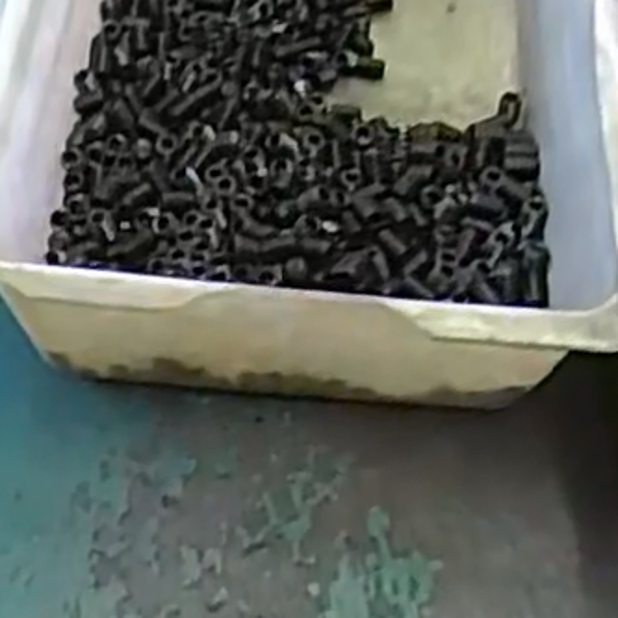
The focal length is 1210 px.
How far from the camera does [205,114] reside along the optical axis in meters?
0.299

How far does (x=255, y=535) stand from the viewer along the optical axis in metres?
0.256

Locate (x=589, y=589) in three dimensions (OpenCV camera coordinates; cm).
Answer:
(5.6, 5.7, 24.9)

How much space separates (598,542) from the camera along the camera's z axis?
255 mm

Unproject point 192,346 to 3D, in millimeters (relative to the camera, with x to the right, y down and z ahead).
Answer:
(-25, 8, 254)

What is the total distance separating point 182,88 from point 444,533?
0.130 metres

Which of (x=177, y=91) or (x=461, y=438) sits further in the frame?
(x=177, y=91)

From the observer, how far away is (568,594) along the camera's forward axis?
0.249 metres

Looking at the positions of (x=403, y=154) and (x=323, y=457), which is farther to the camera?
(x=403, y=154)

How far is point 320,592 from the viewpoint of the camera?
248 mm

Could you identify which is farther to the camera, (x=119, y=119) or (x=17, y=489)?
(x=119, y=119)

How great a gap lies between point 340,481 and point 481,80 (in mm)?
124

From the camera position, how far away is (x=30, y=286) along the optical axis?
229mm

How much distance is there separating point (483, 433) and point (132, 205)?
9.6 centimetres

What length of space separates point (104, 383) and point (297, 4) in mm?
125

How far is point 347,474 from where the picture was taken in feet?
0.868

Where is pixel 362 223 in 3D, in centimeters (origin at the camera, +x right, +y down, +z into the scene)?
(1.2, -2.0, 28.1)

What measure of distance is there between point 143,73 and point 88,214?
0.154ft

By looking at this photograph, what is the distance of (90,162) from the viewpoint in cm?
29.1

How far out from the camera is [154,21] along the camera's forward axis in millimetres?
324

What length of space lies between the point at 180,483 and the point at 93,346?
0.036 m
